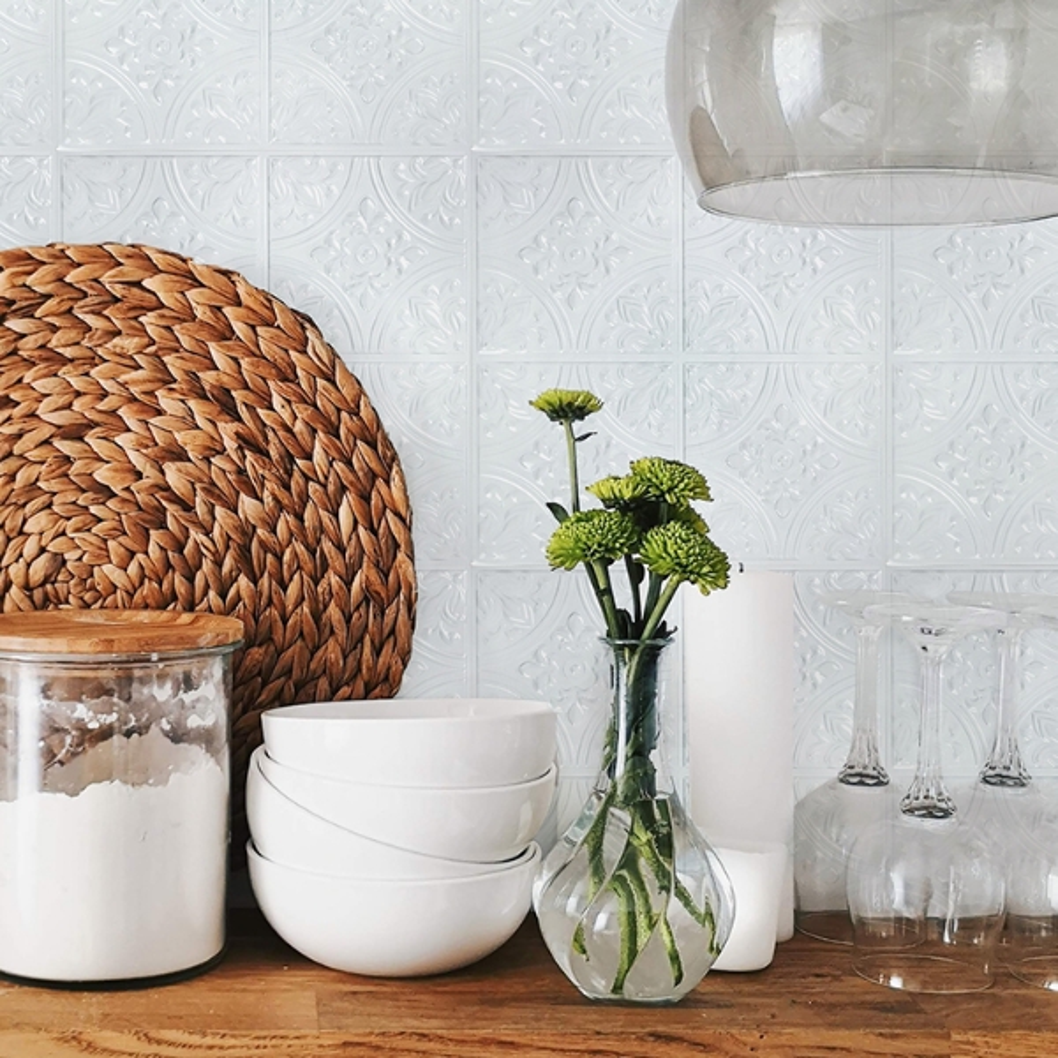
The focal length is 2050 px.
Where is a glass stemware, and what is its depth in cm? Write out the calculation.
Pixel: (928, 850)
Edge pixels: (924, 988), (935, 607)
Apparent size = sqrt((935 - 924)^2 + (988 - 607)^2) = 381 px
True size ≈ 20.0 cm
Distance = focal length * true size / apparent size = 2050 * 20.0 / 381 = 107.6 cm
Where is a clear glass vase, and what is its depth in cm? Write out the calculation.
Pixel: (633, 861)
Edge pixels: (633, 642), (633, 998)
Apparent size = 998 - 642 = 356 px
True size ≈ 18.0 cm
Distance = focal length * true size / apparent size = 2050 * 18.0 / 356 = 103.7 cm
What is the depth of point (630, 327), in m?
1.230
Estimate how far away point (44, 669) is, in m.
1.050
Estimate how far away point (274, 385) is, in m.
1.209
